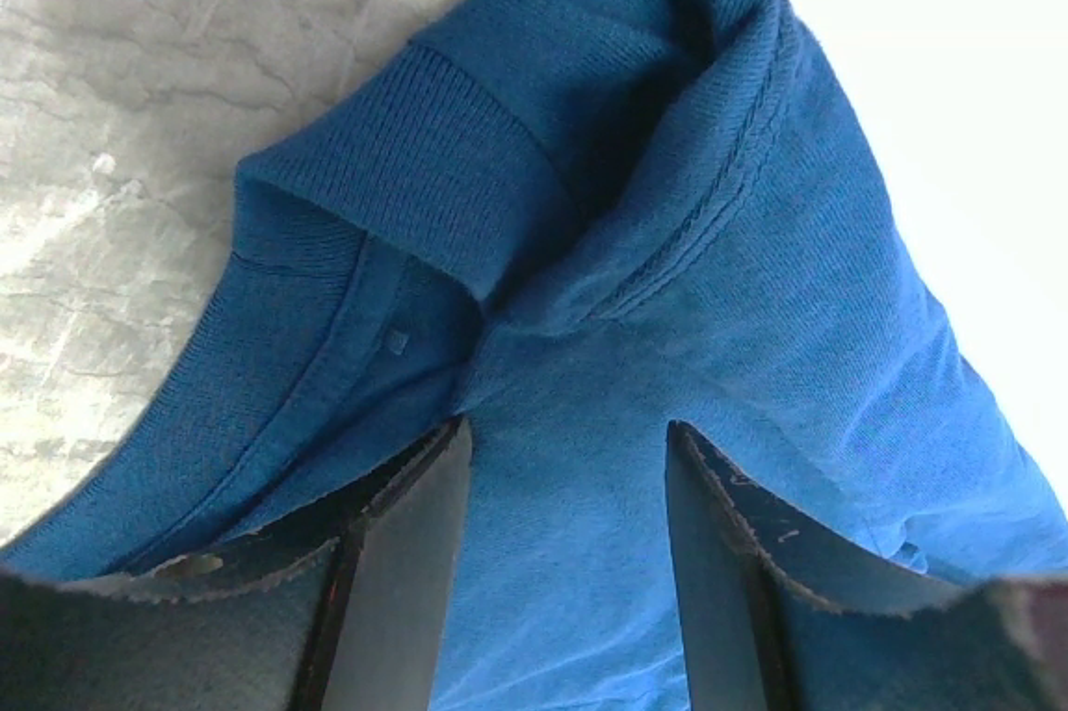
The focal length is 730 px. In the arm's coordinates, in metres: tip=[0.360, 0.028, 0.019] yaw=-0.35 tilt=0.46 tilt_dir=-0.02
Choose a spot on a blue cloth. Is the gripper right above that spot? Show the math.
Blue cloth: pixel (597, 221)
Going straight down, the gripper lands at: (561, 431)
Offset right in the image ≈ 0.008 m
Offset up in the image ≈ 0.049 m
Image right, in the arm's axes = (cos(yaw), sin(yaw)) = (cos(-0.35), sin(-0.35)) = (0.939, -0.343)
Image up, in the arm's axes = (-sin(yaw), cos(yaw)) = (0.343, 0.939)
Move = offset right × image right + offset up × image up = 0.008 × (0.939, -0.343) + 0.049 × (0.343, 0.939) = (0.024, 0.043) m
Target = tip + move = (0.360, 0.028) + (0.024, 0.043) = (0.384, 0.071) m
Distance to move = √(0.024² + 0.043²) = 0.049 m
Lined up (within 0.02 m)? 0.049 ≥ 0.02, so no
